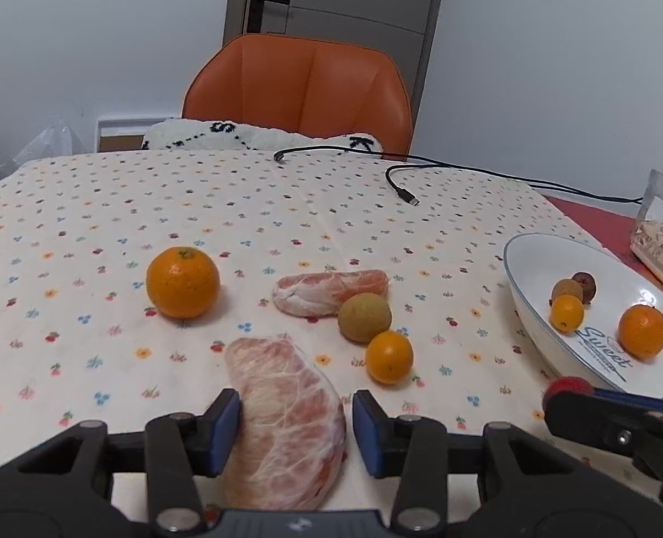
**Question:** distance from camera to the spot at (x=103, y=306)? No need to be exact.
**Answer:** 199 millimeters

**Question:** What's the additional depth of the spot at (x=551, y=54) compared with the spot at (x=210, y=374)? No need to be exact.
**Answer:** 825 millimeters

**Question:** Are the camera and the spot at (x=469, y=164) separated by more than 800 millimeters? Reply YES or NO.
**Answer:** YES

